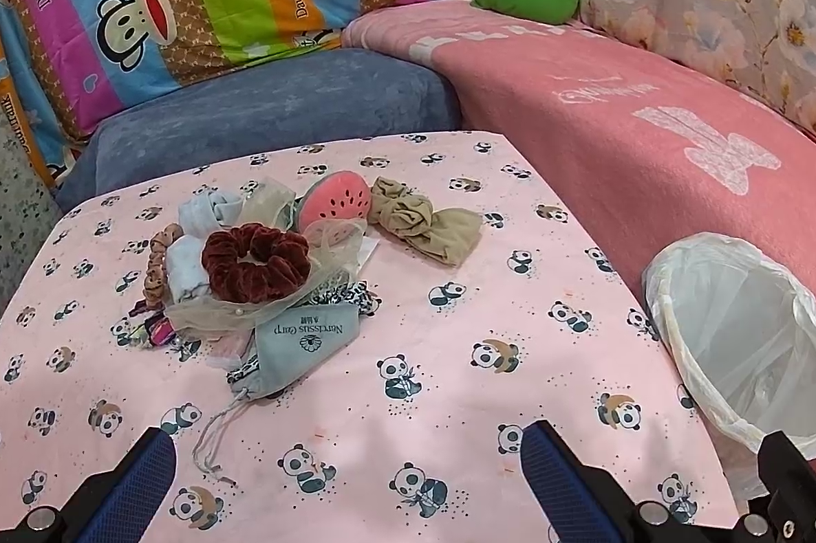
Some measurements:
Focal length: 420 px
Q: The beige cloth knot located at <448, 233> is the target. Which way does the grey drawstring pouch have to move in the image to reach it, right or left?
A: right
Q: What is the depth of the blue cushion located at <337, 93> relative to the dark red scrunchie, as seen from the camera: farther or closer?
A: farther
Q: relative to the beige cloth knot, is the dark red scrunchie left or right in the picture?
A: left
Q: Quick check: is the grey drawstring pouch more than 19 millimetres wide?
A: yes
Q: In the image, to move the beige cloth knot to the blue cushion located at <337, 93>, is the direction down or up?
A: up
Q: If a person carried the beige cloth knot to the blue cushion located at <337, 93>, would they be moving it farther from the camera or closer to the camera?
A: farther
